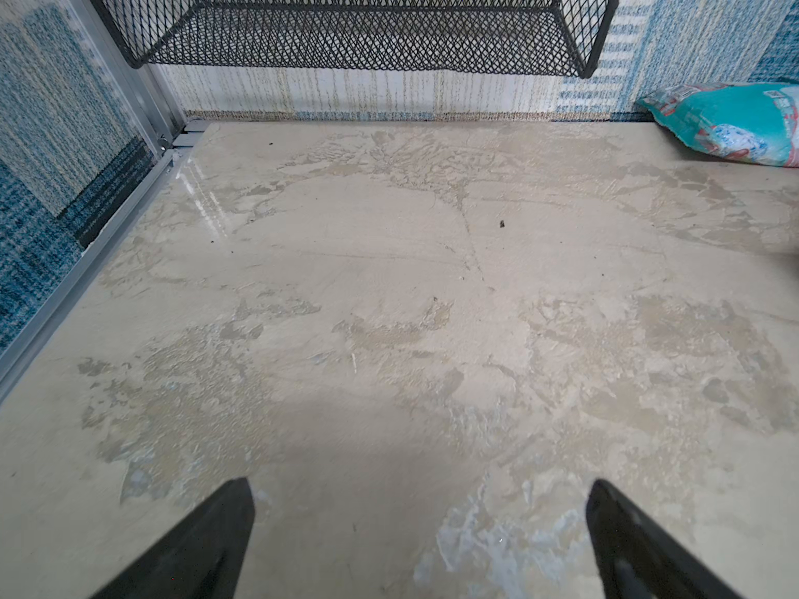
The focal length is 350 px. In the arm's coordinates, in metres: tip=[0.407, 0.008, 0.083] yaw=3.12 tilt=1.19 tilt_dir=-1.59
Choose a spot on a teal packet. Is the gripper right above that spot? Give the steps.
Teal packet: pixel (761, 122)
Where the gripper would land: (419, 541)
Gap right in the image ≈ 0.282 m
Gap up in the image ≈ 0.267 m
Image right, in the arm's axes = (cos(yaw), sin(yaw)) = (cos(3.12), sin(3.12)) = (-1.000, 0.022)
Image up, in the arm's axes = (-sin(yaw), cos(yaw)) = (-0.022, -1.000)
Move = gap right × image right + gap up × image up = 0.282 × (-1.000, 0.022) + 0.267 × (-0.022, -1.000) = (-0.288, -0.261) m
New position = tip + move = (0.407, 0.008) + (-0.288, -0.261) = (0.119, -0.253) m
Distance to move = √((-0.288)² + (-0.261)²) = 0.389 m
Lined up (within 0.02 m)? 0.389 ≥ 0.02, so no
